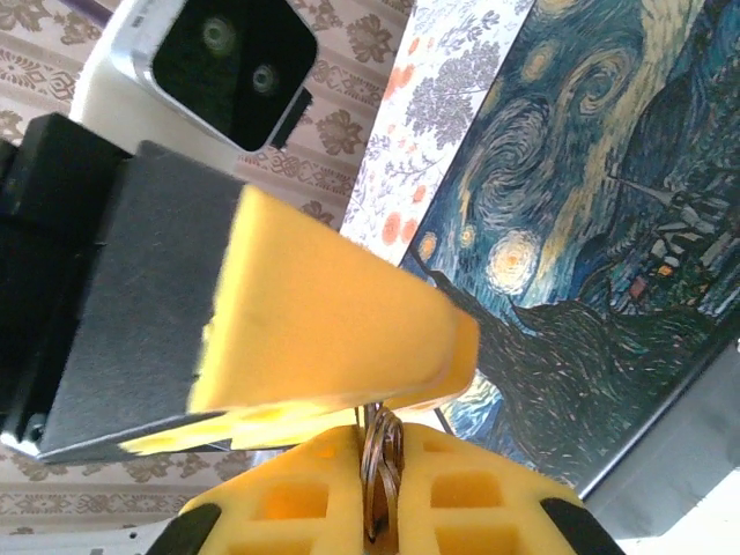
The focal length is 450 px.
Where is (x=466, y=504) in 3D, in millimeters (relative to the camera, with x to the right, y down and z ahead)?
(15, 37, 72)

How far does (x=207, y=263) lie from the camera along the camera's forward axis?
2.61 inches

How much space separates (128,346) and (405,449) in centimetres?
4.8

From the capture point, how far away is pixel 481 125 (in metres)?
0.252

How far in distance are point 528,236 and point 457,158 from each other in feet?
0.275

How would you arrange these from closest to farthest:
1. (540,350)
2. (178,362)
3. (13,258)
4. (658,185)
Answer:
(178,362) < (13,258) < (658,185) < (540,350)

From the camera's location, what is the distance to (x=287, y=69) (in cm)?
13.4

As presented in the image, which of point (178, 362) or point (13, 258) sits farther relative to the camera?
point (13, 258)

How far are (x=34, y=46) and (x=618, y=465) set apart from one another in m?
0.679

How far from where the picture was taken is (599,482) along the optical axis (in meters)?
0.151

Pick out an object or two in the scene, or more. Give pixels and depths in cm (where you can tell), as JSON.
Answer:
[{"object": "metal key ring", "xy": [382, 468]}, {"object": "box lid", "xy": [578, 231], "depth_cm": 17.9}]

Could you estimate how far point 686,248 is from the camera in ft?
0.465

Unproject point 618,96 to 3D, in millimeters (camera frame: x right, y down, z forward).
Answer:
(97, -71, 177)

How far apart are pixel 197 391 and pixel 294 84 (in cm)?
10.8

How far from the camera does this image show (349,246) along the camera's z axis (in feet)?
0.222

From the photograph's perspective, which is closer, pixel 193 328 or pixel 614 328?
pixel 193 328

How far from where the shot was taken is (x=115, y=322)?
72 millimetres

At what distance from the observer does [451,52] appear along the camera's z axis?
18.60 inches
